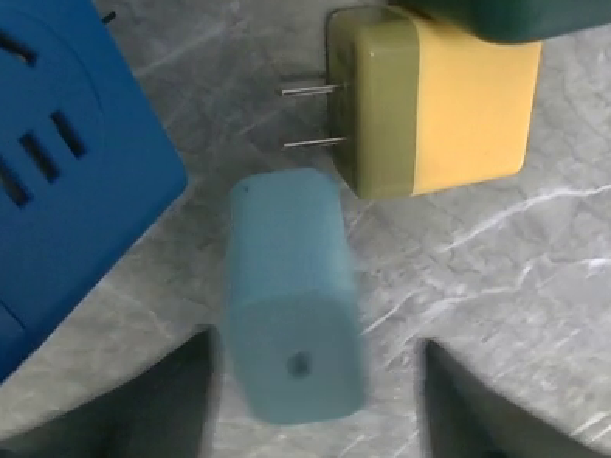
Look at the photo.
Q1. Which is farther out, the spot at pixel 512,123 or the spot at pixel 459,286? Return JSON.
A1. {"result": "spot at pixel 459,286"}

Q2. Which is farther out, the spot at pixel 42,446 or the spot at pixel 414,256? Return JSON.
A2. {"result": "spot at pixel 414,256"}

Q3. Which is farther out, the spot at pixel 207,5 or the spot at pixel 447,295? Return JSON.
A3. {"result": "spot at pixel 447,295"}

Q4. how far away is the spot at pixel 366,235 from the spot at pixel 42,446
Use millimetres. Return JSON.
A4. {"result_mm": 118}

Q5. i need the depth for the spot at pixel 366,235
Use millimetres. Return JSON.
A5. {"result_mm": 182}

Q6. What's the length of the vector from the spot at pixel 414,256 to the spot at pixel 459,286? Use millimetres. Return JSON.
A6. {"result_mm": 23}

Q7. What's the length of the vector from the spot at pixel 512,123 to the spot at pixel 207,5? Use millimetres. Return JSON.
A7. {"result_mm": 76}

